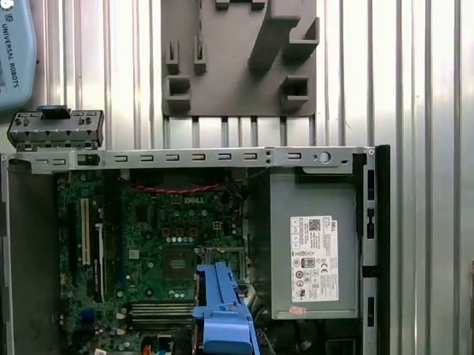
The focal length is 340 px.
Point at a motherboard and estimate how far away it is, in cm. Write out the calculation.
Position in the image: (135, 241)
Edge pixels: (60, 268), (246, 263)
Size in pixels = √((246 - 60)² + (268 - 263)²) = 186 px
True size ≈ 24.5 cm
Depth = focal length × true size / size in pixels = 340 × 24.5 / 186 = 44.8 cm
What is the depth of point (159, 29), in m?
0.451
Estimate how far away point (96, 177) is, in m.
0.443
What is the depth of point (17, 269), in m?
0.311
